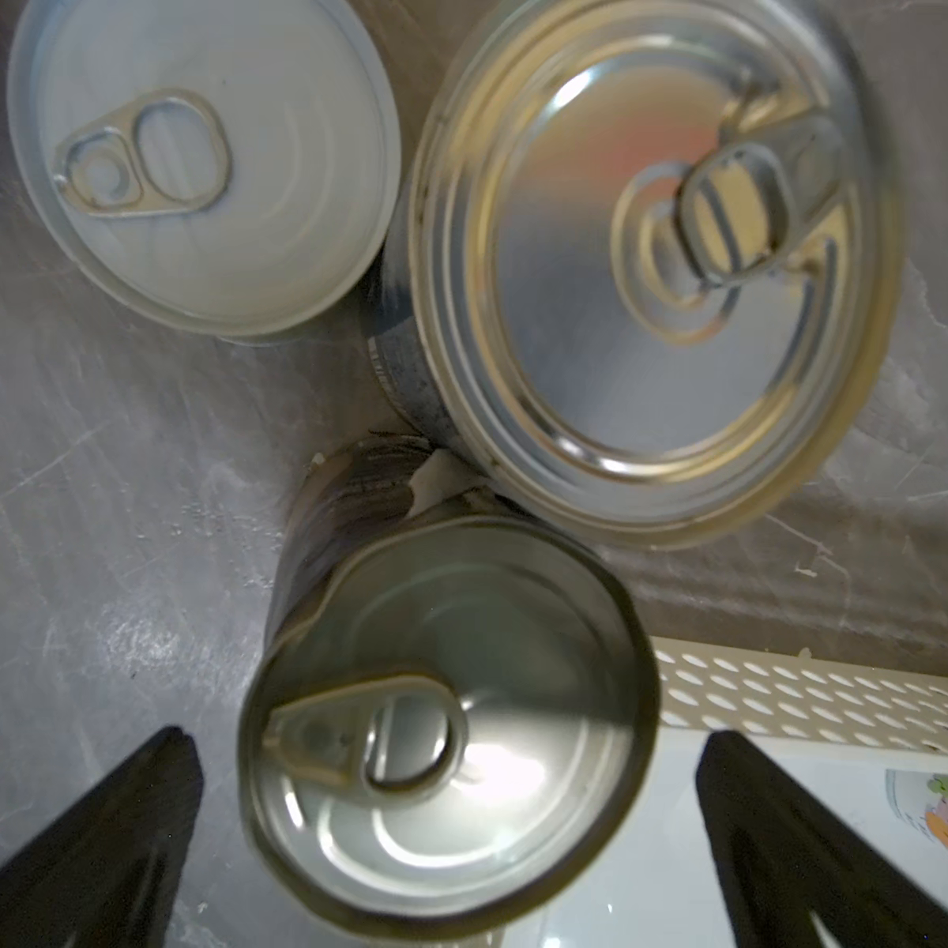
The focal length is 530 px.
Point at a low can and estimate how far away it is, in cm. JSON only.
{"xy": [204, 164], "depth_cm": 11.1}
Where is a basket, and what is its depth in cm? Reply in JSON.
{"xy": [826, 696], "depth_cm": 18.7}
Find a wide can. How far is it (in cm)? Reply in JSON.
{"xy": [652, 280], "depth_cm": 8.7}
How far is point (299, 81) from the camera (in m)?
0.112
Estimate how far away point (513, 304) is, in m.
0.081
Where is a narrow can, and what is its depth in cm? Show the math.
Location: (457, 656)
Opposite edges: (263, 656), (652, 752)
Apparent size = sqrt((652 - 263)**2 + (752 - 656)**2) = 401 px
Actual size ~ 7.2 cm
Distance from the camera = focal length * actual size / apparent size = 530 * 7.2 / 401 = 9.5 cm
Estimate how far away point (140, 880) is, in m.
0.084
